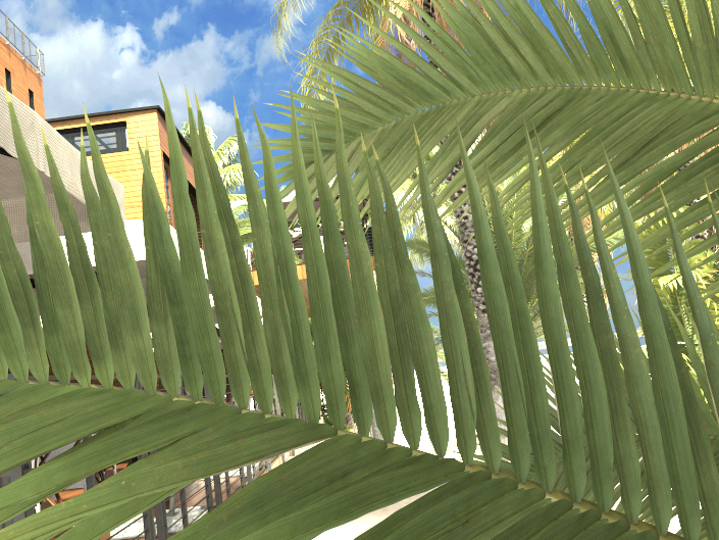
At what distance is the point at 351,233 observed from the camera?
2.28ft

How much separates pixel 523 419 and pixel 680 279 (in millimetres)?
8642

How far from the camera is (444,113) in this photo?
1.72 m

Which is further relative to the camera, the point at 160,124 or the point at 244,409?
the point at 160,124

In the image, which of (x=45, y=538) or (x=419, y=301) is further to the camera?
(x=419, y=301)

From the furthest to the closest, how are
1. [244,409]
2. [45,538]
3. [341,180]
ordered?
[341,180] → [244,409] → [45,538]

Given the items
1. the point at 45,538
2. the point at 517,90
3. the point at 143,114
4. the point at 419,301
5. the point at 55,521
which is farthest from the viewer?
the point at 143,114

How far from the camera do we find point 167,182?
2061 cm

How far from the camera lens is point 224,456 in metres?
0.54

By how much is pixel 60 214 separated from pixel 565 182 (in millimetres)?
437

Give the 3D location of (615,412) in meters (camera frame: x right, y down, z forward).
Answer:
(0.17, 0.10, 0.62)

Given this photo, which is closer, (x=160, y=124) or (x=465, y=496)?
(x=465, y=496)

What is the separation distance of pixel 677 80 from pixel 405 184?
151 ft

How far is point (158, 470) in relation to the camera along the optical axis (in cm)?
50

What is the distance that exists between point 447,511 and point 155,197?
40 centimetres

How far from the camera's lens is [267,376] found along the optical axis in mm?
641

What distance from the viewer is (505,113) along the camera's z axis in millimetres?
1594

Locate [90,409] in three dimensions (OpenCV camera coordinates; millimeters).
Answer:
(-185, 96, 617)

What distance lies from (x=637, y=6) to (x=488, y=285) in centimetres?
91

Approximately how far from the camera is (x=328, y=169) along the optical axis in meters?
1.99

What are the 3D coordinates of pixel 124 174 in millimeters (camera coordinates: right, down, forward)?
(-5055, -2064, 19208)

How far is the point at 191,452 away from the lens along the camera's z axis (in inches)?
21.3

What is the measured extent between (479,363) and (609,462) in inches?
4.4
